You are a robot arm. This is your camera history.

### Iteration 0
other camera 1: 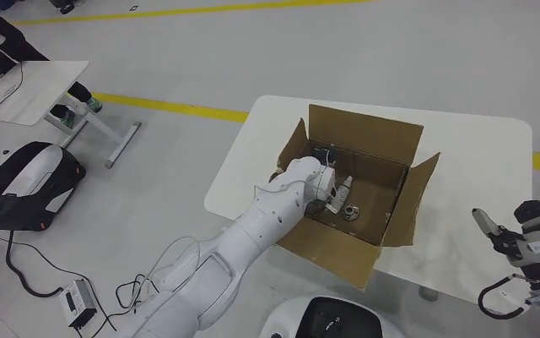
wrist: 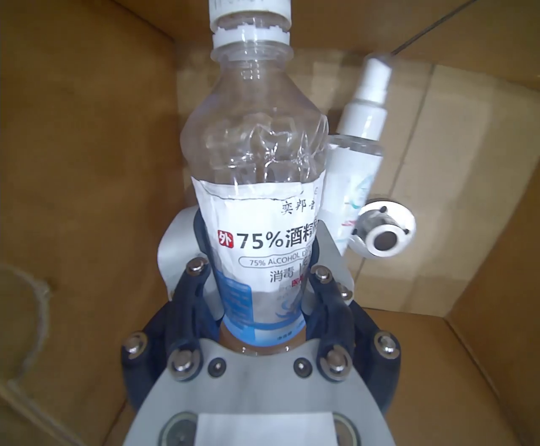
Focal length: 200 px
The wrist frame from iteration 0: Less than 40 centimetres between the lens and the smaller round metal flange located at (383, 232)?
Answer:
Yes

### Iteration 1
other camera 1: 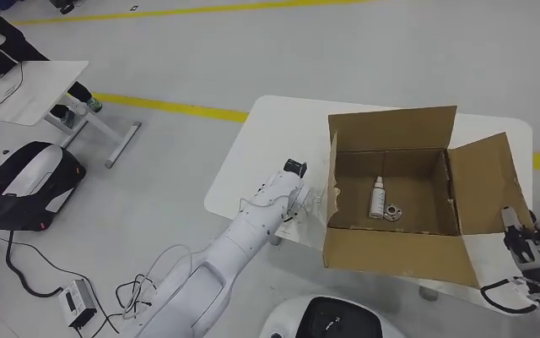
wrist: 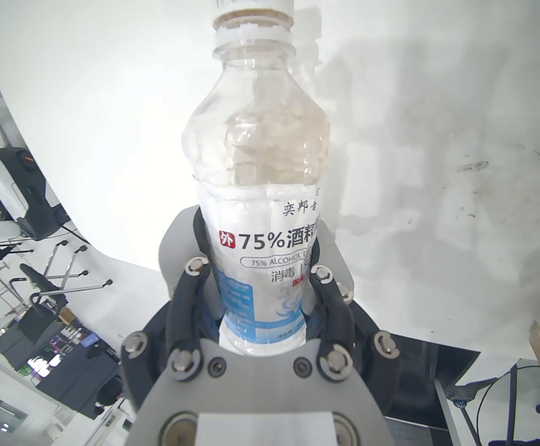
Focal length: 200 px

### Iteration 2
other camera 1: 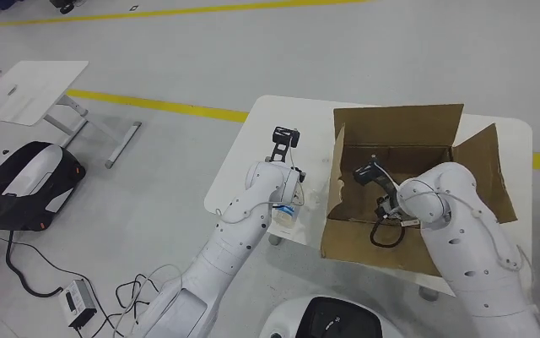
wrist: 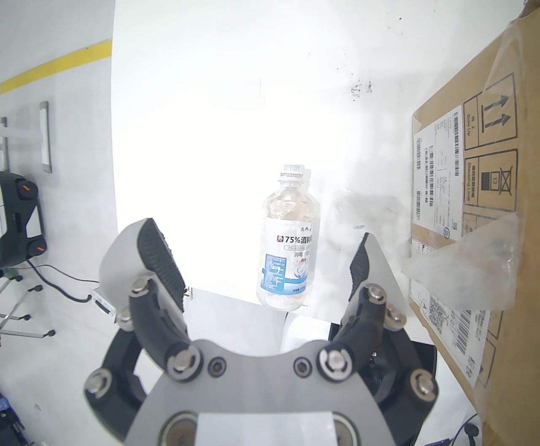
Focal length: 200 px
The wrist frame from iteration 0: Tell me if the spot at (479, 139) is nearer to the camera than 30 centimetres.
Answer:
Yes
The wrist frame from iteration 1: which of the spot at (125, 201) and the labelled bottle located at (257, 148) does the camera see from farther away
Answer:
The spot at (125, 201)
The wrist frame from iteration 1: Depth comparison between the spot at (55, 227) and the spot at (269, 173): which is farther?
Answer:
The spot at (55, 227)
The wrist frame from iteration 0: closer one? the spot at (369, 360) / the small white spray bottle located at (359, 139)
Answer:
The spot at (369, 360)
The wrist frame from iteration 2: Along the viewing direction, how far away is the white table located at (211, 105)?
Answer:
Around 29.2 centimetres
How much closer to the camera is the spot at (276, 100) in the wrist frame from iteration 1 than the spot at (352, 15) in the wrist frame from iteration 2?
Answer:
15.4 centimetres
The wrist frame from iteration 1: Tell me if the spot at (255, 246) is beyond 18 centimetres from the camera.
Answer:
No
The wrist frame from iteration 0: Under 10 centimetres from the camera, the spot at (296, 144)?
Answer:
Yes
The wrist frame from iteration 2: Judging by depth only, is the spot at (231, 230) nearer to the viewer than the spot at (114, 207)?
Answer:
Yes
